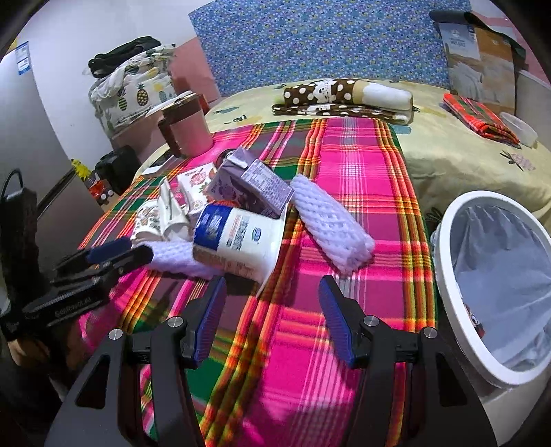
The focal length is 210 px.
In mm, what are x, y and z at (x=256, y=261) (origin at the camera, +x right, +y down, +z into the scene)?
(-8, 22, 143)

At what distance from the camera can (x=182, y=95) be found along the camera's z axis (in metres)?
1.013

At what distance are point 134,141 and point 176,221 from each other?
1180 millimetres

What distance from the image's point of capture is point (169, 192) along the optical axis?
23.1cm

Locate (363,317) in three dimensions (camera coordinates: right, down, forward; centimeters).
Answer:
(4.0, 3.8, 7.9)

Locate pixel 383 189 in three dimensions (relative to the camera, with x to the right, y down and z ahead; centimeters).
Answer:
(13.4, -4.6, 22.1)

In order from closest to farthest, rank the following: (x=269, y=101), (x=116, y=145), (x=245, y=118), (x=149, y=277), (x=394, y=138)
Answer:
1. (x=149, y=277)
2. (x=394, y=138)
3. (x=245, y=118)
4. (x=269, y=101)
5. (x=116, y=145)

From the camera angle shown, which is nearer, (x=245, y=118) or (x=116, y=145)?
(x=245, y=118)

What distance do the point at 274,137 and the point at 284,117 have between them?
1.229ft

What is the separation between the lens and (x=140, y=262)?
0.163 meters

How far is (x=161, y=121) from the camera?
34.3 centimetres

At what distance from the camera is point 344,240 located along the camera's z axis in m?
0.157

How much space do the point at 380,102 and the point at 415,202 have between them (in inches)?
19.97

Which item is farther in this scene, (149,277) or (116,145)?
(116,145)

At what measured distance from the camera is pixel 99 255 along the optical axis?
177 millimetres

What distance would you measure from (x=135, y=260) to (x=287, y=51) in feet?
4.721

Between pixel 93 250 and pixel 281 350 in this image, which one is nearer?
pixel 281 350

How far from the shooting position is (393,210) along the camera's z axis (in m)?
0.197

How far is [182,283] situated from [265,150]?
267 mm

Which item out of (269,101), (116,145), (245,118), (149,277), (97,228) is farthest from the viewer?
(116,145)

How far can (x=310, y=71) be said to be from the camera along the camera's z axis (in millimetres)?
1058

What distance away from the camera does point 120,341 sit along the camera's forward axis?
5.8 centimetres

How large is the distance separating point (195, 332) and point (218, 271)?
0.115 meters
